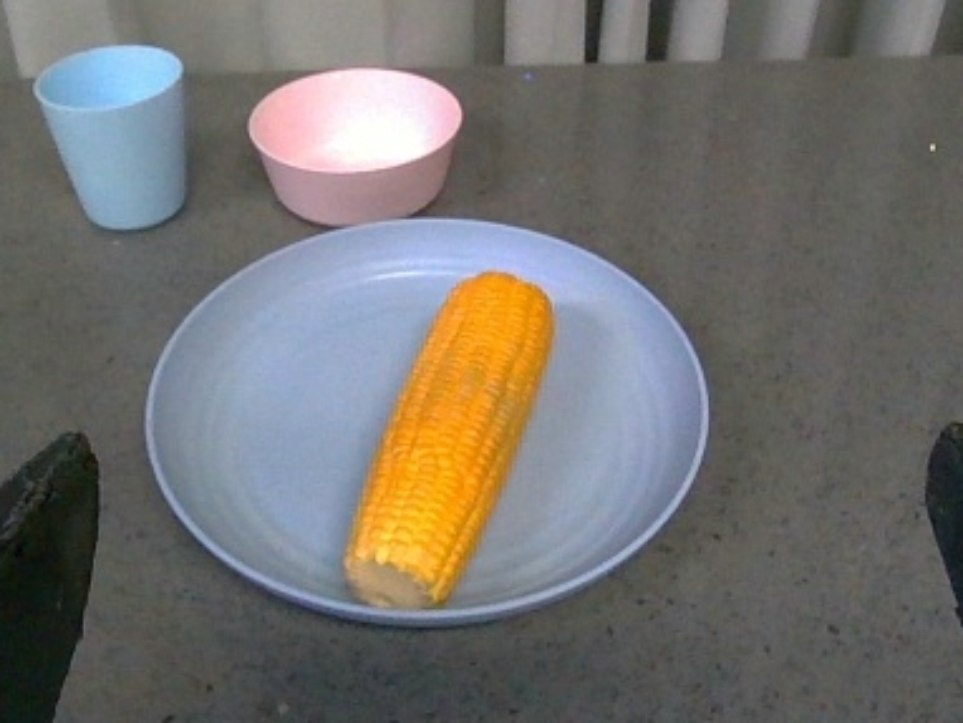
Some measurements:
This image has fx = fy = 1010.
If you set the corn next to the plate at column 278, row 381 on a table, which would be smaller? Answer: the corn
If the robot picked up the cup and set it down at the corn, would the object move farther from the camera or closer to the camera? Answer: closer
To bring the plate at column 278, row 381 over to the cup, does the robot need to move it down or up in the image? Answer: up
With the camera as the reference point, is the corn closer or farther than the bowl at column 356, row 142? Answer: closer
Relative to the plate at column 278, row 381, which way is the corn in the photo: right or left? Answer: right
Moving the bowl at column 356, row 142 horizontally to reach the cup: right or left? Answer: left
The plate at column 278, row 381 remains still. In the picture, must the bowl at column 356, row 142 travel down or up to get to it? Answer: down
